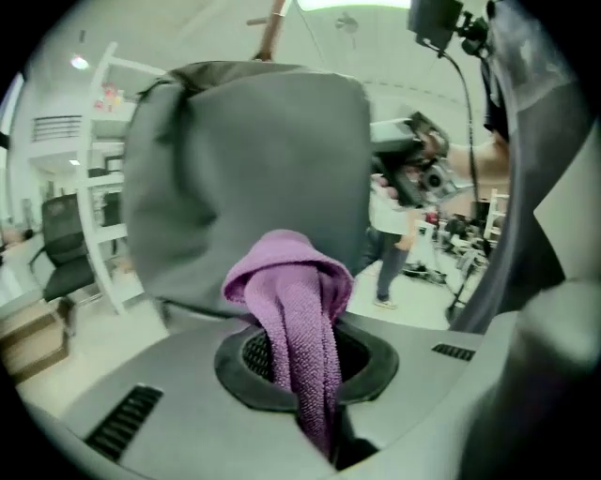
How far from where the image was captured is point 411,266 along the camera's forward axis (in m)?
1.936

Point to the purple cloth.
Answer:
[295,308]

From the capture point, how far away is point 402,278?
5.857ft
